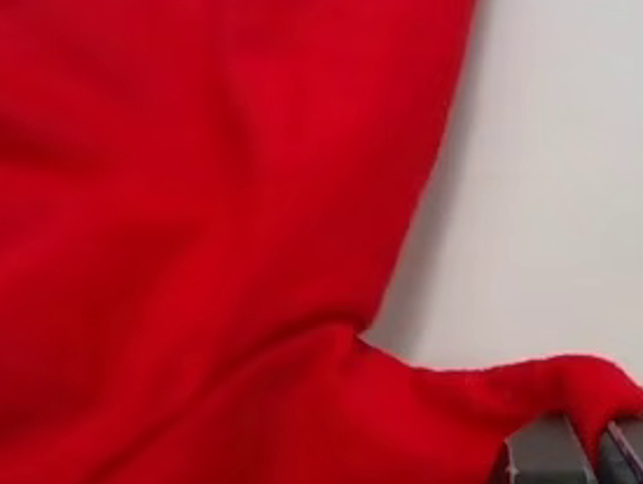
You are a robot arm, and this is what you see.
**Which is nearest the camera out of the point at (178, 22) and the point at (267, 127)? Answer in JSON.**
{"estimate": "point at (267, 127)"}

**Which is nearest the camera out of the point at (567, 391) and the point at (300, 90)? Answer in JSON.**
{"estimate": "point at (567, 391)"}

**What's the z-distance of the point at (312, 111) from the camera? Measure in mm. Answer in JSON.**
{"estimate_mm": 147}

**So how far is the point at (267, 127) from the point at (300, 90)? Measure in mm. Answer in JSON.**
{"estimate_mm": 9}

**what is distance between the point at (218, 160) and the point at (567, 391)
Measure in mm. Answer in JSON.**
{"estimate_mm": 73}

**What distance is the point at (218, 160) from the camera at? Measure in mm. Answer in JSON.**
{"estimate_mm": 148}

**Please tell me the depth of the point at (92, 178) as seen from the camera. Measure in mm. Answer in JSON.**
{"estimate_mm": 150}

